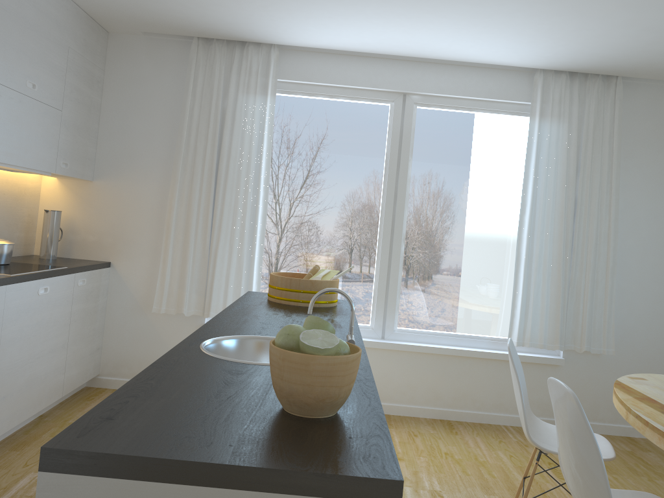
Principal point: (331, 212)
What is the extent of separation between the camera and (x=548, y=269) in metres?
4.27

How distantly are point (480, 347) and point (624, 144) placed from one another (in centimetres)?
191

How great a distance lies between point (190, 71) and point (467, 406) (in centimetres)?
329

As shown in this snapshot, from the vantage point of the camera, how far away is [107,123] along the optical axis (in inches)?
173

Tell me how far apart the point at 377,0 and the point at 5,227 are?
291cm

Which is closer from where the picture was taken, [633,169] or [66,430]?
[66,430]

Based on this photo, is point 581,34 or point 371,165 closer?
point 581,34

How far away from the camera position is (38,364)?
11.1 feet

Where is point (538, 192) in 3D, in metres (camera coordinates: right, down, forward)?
(1.57, -0.15, 4.35)

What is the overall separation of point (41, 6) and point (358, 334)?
2773 millimetres

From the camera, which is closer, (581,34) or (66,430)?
(66,430)

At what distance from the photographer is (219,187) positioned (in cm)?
429

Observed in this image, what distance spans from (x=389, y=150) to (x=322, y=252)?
3.12 ft

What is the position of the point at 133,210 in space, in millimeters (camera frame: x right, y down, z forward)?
(-1517, -18, 4382)

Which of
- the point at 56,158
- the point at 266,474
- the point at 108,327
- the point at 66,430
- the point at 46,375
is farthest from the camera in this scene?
the point at 108,327

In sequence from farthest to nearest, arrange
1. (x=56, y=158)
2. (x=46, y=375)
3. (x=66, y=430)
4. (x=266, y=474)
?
(x=56, y=158)
(x=46, y=375)
(x=66, y=430)
(x=266, y=474)

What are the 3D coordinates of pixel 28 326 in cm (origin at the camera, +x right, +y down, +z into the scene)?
(-171, 64, 323)

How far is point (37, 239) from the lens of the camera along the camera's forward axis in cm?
437

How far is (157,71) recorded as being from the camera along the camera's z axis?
4.41 meters

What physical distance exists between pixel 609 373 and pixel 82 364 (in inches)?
153

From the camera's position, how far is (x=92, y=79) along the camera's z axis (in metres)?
4.21

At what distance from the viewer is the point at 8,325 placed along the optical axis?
9.92ft

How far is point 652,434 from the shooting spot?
218cm
